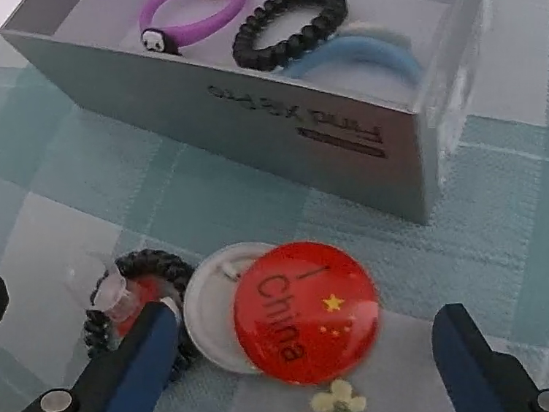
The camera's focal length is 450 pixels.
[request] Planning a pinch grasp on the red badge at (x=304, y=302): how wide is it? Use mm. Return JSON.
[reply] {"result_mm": 41}
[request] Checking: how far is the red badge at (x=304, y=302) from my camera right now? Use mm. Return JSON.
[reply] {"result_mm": 124}
